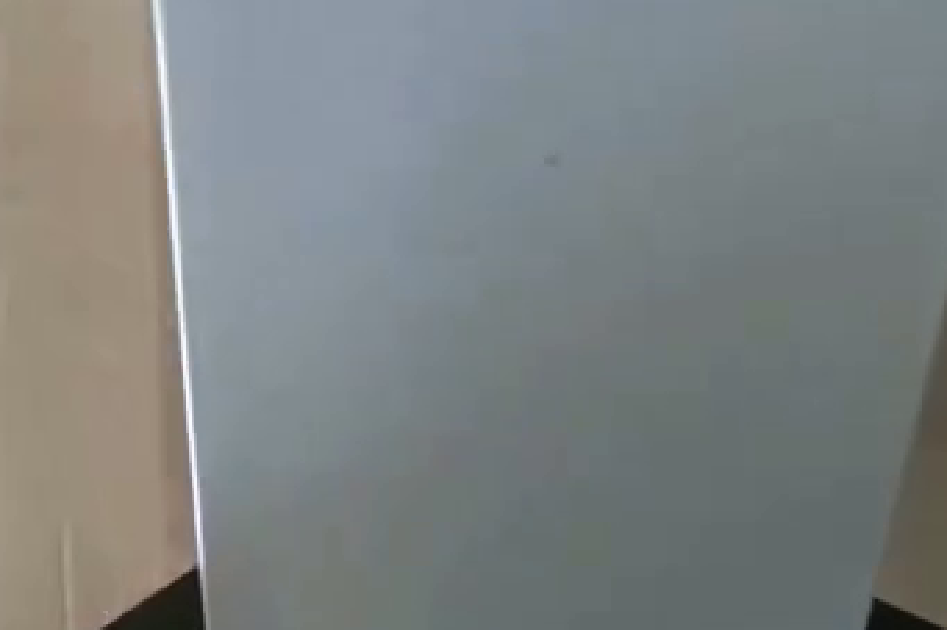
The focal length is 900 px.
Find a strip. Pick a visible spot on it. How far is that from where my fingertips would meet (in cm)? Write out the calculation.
Where the fingertips would meet: pixel (479, 564), depth ≈ 11.0 cm
Strip: pixel (556, 317), depth ≈ 6.2 cm
Ahead = object depth − fingertip depth = 6.2 − 11.0 = -4.8 cm
Right of the fingertips ≈ 0.1 cm
Down from the fingertips ≈ -2.5 cm
Straight-line distance = √(ahead² + right² + down²) = √((-4.8)² + 0.1² + (-2.5)²) = 5.4 cm
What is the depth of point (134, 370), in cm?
12.9
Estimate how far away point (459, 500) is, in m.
0.07
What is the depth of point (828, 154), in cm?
5.7
